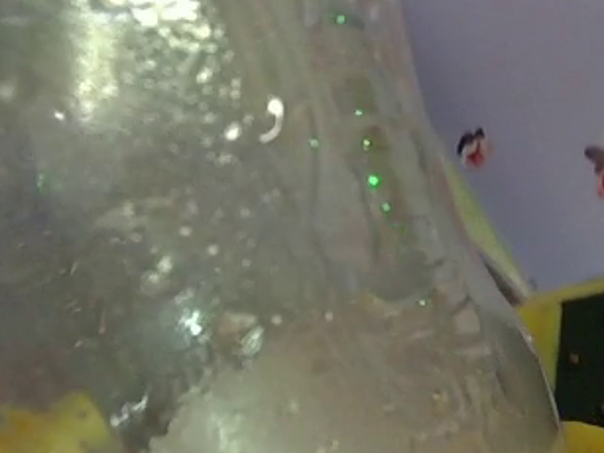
- depth at the spot at (x=433, y=87): 0.838 metres.
- the spot at (x=528, y=79) / the spot at (x=490, y=44) distance: 0.055 metres.
- depth of the spot at (x=522, y=227): 0.796 metres.
- distance from camera to the spot at (x=587, y=28): 0.691 metres.
- depth at the spot at (x=498, y=4): 0.752 metres.
- the spot at (x=490, y=44) depth value: 0.769 metres.
- sensor-to-spot at (x=516, y=48) distance: 0.749 metres.
- depth reading for the spot at (x=528, y=79): 0.749 metres.
